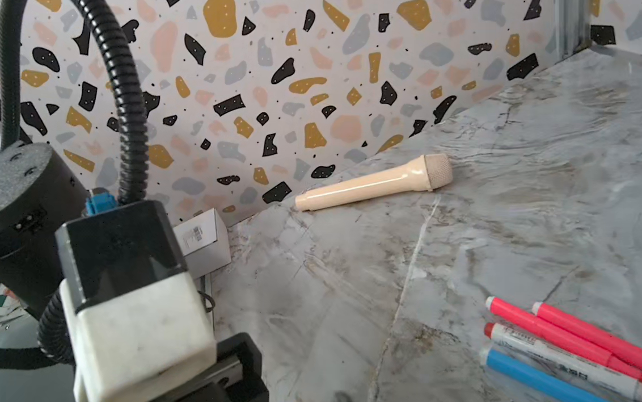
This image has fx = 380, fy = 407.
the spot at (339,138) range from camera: 0.741 meters
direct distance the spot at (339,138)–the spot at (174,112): 0.308 meters
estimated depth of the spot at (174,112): 0.626 meters
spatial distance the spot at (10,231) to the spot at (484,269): 0.453 meters
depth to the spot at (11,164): 0.161 meters
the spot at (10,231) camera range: 0.141 meters
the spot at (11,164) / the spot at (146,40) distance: 0.474 meters
